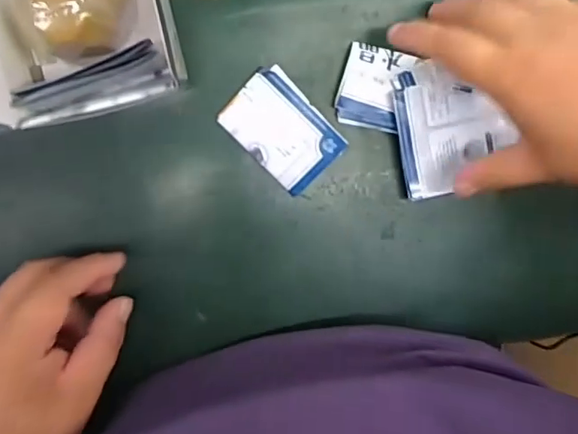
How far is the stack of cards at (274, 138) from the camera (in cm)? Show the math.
Edge pixels: (241, 87), (324, 170)
Actual size ≈ 7.9 cm
Size in the image = √((324 - 241)² + (170 - 87)²) = 117 px
Focal length ≈ 530 px
Distance from the camera = focal length × actual size / size in the image = 530 × 7.9 / 117 = 35.8 cm
